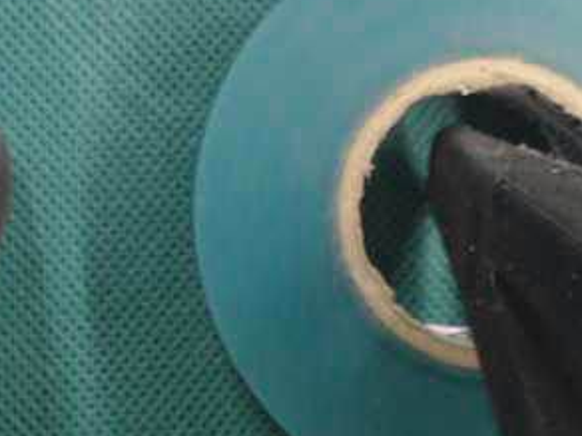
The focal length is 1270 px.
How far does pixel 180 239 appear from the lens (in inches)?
6.42

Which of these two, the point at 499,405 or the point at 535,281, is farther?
the point at 499,405

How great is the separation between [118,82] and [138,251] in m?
0.02

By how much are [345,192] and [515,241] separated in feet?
0.08

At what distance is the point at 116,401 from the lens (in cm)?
16.2

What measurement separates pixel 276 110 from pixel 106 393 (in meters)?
0.04

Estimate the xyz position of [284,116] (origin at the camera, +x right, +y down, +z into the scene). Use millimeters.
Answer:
(-1, -12, 146)

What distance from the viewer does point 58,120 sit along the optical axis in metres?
0.16

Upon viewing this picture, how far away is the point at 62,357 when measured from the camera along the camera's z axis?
0.16 meters

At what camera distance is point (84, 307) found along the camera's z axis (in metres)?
0.16

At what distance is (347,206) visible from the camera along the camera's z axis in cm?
14.7

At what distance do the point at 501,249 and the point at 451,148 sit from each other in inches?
0.89

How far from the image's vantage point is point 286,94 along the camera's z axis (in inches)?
5.75

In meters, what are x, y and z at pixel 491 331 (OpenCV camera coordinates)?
(0.022, 0.013, 0.145)

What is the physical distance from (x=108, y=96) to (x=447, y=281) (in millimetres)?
49

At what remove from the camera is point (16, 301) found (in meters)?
0.16

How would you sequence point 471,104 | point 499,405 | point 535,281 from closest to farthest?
point 535,281 → point 499,405 → point 471,104

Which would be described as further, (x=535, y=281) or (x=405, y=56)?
(x=405, y=56)

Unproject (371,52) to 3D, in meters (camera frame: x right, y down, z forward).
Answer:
(0.009, -0.019, 0.147)

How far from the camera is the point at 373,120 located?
0.15m

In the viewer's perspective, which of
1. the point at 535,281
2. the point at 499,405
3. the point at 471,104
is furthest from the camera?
the point at 471,104

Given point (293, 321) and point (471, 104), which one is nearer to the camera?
point (293, 321)
